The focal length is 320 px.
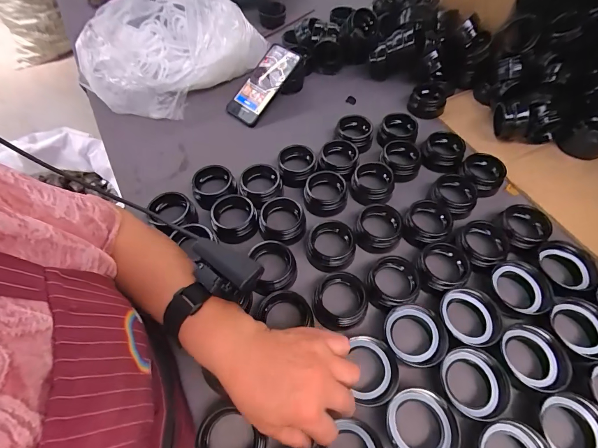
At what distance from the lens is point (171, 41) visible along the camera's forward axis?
0.694 metres

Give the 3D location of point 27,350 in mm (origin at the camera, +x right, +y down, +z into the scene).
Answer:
(-169, 79, 199)

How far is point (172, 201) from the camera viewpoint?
0.464m

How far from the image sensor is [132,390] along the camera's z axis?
25.0 centimetres

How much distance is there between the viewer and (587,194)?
0.487 metres

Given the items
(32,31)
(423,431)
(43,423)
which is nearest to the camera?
(43,423)

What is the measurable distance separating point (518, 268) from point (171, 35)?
0.788m

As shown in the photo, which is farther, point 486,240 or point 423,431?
point 486,240

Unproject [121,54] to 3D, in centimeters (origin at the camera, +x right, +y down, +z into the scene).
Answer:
(-33.8, -32.2, 60.6)

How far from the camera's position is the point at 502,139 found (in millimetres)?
541

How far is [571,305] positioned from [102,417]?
0.479 metres

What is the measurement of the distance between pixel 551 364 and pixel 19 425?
453mm

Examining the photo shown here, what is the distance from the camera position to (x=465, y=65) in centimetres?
61.1

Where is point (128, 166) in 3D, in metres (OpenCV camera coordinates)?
(-0.282, -0.095, 0.526)

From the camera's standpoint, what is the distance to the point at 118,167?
522 mm

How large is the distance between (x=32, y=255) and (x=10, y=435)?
116 mm

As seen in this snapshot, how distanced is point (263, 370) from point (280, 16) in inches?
32.87

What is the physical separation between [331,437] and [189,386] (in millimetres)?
168

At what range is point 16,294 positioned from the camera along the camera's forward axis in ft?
0.681

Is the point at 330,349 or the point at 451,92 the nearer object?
the point at 330,349

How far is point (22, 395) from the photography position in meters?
0.192

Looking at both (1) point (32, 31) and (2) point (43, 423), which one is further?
(1) point (32, 31)

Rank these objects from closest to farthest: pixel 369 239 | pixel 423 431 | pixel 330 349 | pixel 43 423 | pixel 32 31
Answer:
1. pixel 43 423
2. pixel 330 349
3. pixel 423 431
4. pixel 369 239
5. pixel 32 31
